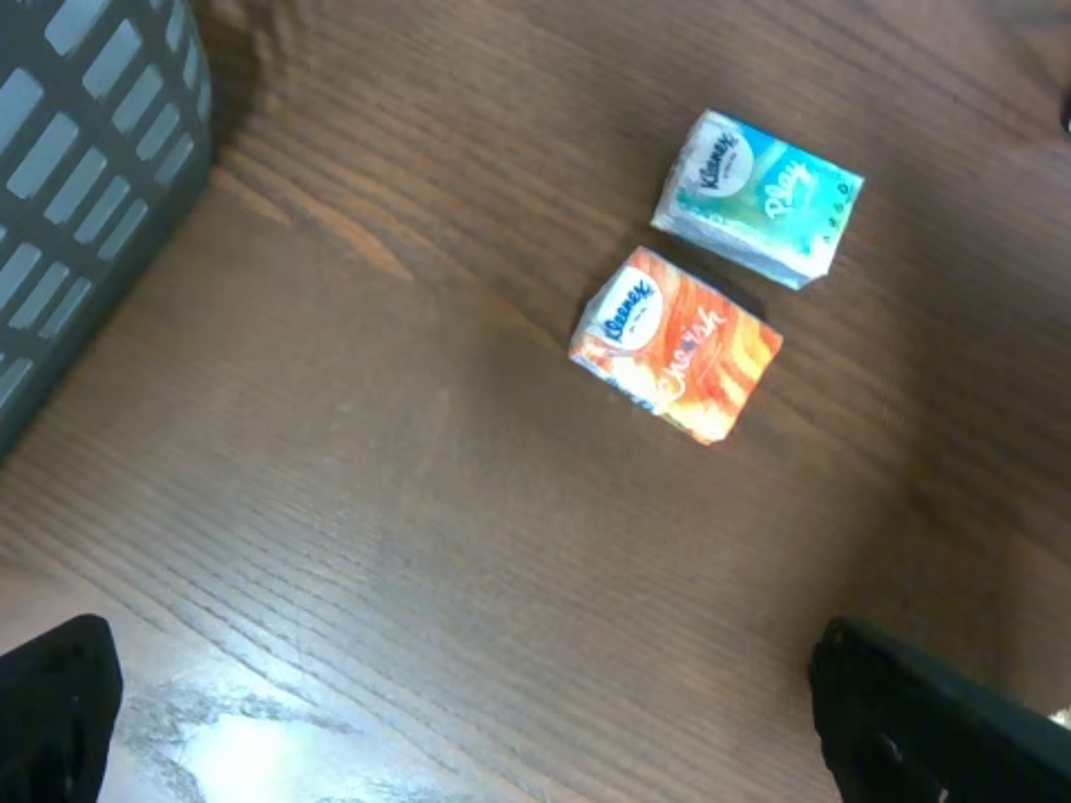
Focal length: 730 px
At full length, the teal pack at pixel 764,197 measures close to 3.0 in.
The teal pack at pixel 764,197 appears at a camera distance of 12.0 in.
Measured from the camera, the orange pack at pixel 677,344 is 11.7 in away.
The teal pack at pixel 764,197 has a width of 2.1 in.
The orange pack at pixel 677,344 measures 2.9 in across.
